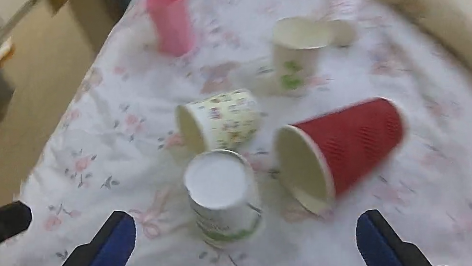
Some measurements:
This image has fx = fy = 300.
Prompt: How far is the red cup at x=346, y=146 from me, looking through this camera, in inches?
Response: The depth is 9.2 in.

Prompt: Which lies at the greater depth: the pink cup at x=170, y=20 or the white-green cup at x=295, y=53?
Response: That would be the pink cup.

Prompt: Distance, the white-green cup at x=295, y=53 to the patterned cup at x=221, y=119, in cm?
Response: 10.8 cm or so.

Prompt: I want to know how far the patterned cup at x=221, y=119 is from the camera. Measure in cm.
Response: The depth is 27.8 cm.

